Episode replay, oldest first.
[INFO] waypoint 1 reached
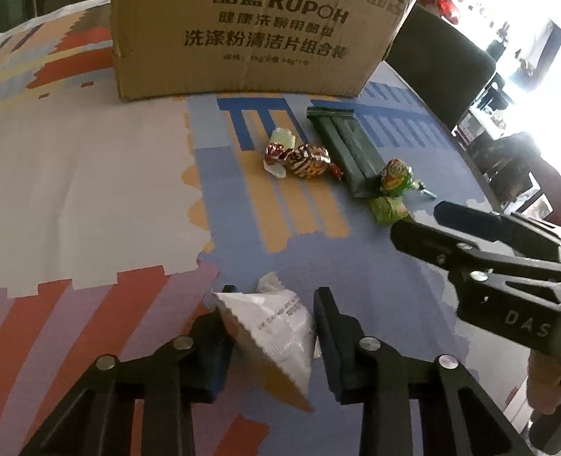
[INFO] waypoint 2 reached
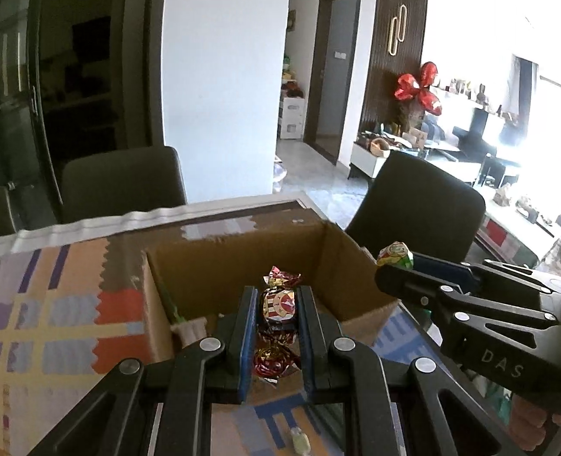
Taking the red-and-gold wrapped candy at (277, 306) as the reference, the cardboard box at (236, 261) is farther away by 20 centimetres.
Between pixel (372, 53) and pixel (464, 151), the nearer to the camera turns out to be pixel (372, 53).
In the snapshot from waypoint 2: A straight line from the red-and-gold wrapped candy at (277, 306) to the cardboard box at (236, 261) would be 20 centimetres long.
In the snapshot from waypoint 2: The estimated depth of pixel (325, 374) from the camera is 7 centimetres.
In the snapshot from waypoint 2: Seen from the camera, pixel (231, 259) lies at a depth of 31 centimetres.
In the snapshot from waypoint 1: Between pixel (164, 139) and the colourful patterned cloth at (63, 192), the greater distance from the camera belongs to pixel (164, 139).
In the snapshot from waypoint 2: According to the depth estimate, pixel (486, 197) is 177 centimetres from the camera.
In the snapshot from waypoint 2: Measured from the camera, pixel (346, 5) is 224 centimetres away.
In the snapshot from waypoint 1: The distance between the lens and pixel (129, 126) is 16 centimetres.
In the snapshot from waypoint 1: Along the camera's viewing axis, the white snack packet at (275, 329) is 8 centimetres out.
